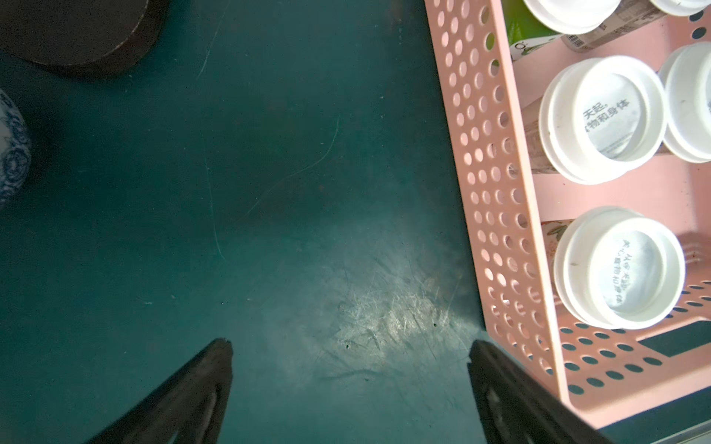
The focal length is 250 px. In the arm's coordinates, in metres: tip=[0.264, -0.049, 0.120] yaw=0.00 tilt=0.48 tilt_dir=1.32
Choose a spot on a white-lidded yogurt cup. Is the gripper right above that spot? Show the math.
White-lidded yogurt cup: at (618, 259)
Spot straight below the gripper: (335, 280)
Offset right in the picture ~ 0.168 m
Offset up in the picture ~ 0.024 m
Picture right, in the arm's axes = (cos(yaw), sin(yaw)) = (cos(0.00), sin(0.00)) = (1.000, 0.000)
Picture up, in the arm's axes = (-sin(yaw), cos(yaw)) = (0.000, 1.000)
Move = offset right * picture right + offset up * picture up = 0.168 * (1.000, 0.000) + 0.024 * (0.000, 1.000) = (0.168, 0.024) m
Goal = tip + move = (0.264, -0.049) + (0.168, 0.024) = (0.432, -0.025) m
Length of the move = sqrt(0.168**2 + 0.024**2) = 0.170 m
Lined up (within 0.02 m)? 0.170 >= 0.02, so no
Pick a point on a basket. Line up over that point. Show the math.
Basket: at (608, 376)
Spot straight below the gripper: (335, 280)
Offset right in the picture ~ 0.172 m
Offset up in the picture ~ -0.048 m
Picture right, in the arm's axes = (cos(yaw), sin(yaw)) = (cos(0.00), sin(0.00)) = (1.000, 0.000)
Picture up, in the arm's axes = (-sin(yaw), cos(yaw)) = (0.000, 1.000)
Move = offset right * picture right + offset up * picture up = 0.172 * (1.000, 0.000) + (-0.048) * (0.000, 1.000) = (0.172, -0.048) m
Goal = tip + move = (0.264, -0.049) + (0.172, -0.048) = (0.436, -0.097) m
Length of the move = sqrt(0.172**2 + (-0.048)**2) = 0.179 m
Lined up before the move (within 0.02 m)? 0.179 >= 0.02, so no
